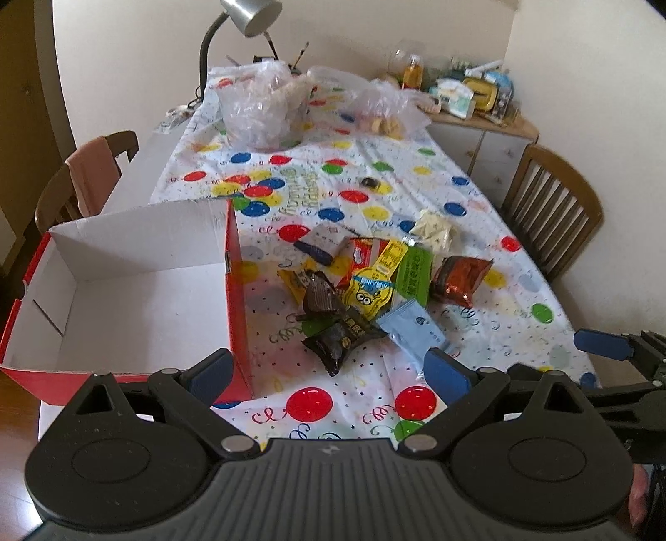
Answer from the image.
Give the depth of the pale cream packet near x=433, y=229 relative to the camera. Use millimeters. 429 mm
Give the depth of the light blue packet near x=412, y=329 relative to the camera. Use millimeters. 325 mm
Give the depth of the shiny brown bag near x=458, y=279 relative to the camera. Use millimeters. 346 mm
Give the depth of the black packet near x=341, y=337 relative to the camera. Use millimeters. 311 mm
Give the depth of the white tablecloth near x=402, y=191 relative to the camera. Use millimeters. 540 mm
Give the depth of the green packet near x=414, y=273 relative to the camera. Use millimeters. 364 mm
